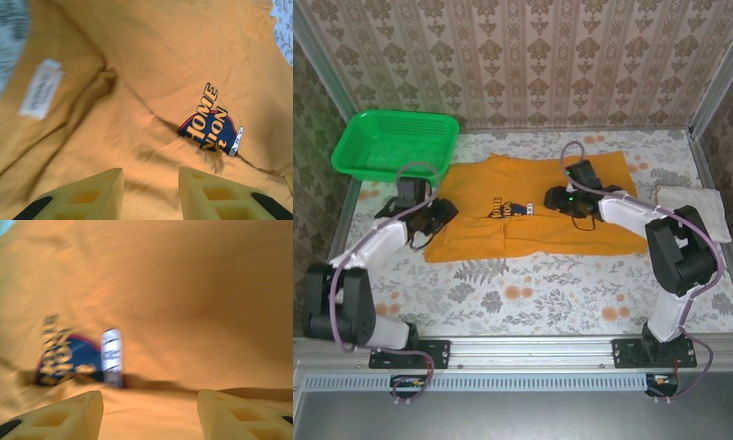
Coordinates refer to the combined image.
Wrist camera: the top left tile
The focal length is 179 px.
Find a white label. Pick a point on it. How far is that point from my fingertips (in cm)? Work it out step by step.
Where the fingertips would meet: at (151, 175), depth ≈ 9.4 cm
White label: at (40, 88), depth ≈ 13.6 cm
Forward = object depth - fingertip depth = 13.6 - 9.4 = 4.2 cm
Right of the fingertips ≈ -8.4 cm
Down from the fingertips ≈ -5.1 cm
Total distance = √(forward² + right² + down²) = √(4.2² + (-8.4)² + (-5.1)²) = 10.7 cm
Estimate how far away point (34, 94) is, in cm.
13.4
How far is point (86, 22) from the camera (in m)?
0.149
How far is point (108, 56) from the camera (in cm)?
16.2
